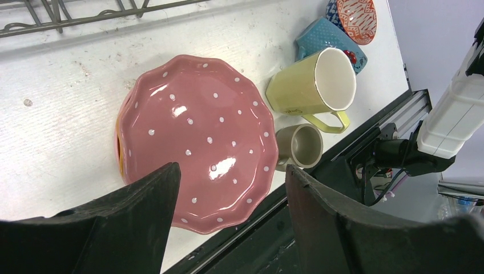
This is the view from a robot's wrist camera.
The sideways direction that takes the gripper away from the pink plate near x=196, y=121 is right.
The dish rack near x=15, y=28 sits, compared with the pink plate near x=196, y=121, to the left in the photo.
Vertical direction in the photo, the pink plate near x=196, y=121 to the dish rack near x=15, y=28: up.
